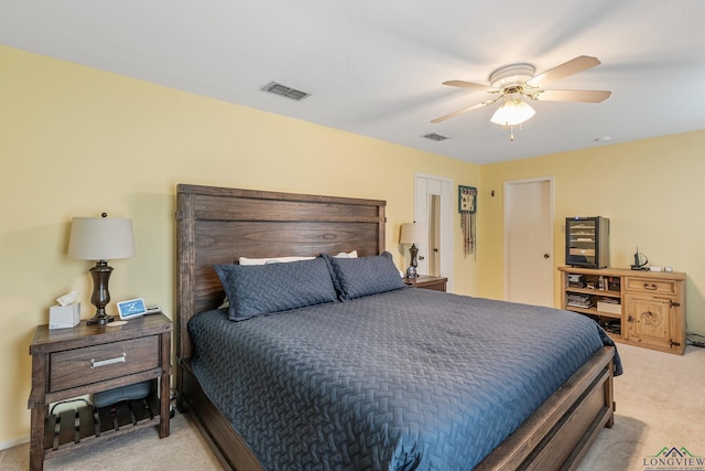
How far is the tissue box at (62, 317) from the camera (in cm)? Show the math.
Opposite edges: (48, 315), (80, 315)
Actual size ≈ 19.1 cm
Size in pixels = 80 - 48 = 32 px
Focal length ≈ 340 px
Depth = focal length × actual size / size in pixels = 340 × 19.1 / 32 = 202.9 cm
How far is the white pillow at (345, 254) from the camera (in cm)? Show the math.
Opposite edges: (333, 256), (358, 254)
Actual size ≈ 26.0 cm
Size in pixels = √((358 - 333)² + (256 - 254)²) = 25 px
Depth = focal length × actual size / size in pixels = 340 × 26.0 / 25 = 353.6 cm
